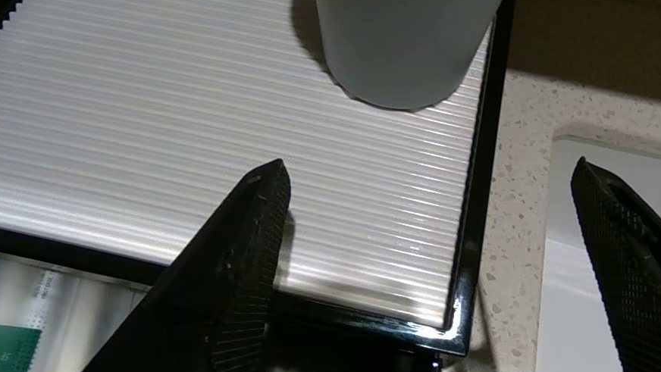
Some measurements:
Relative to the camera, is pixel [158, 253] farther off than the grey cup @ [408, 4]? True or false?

True

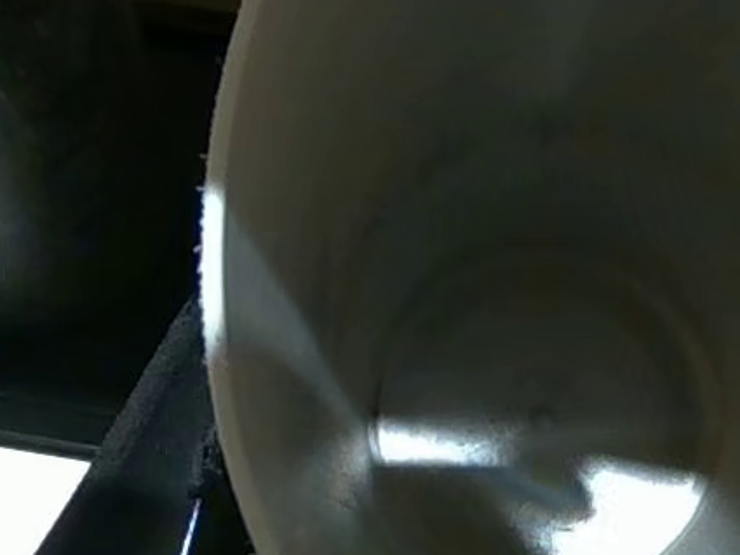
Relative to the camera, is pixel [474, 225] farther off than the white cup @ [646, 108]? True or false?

True

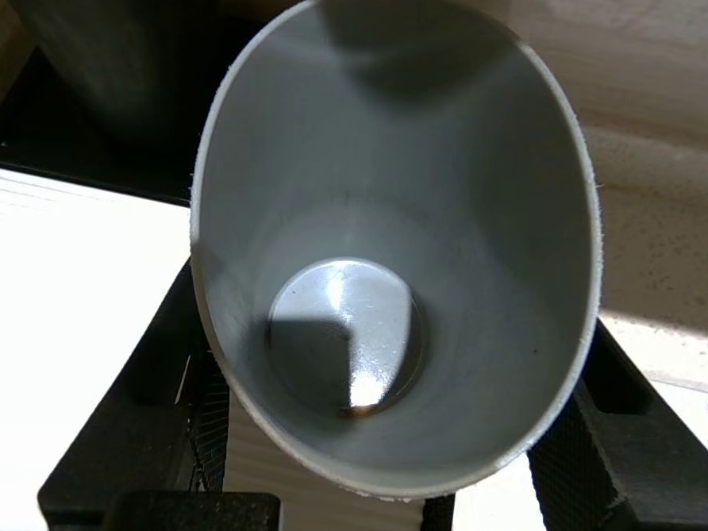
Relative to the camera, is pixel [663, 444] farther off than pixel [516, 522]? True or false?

False

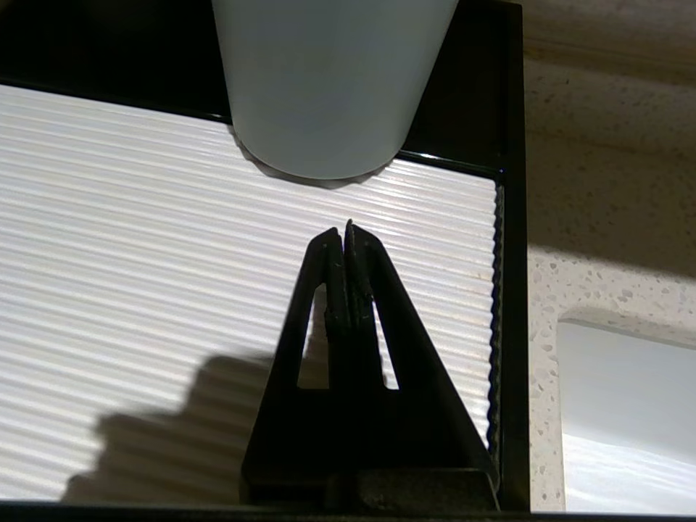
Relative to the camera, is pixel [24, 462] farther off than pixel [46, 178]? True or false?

False

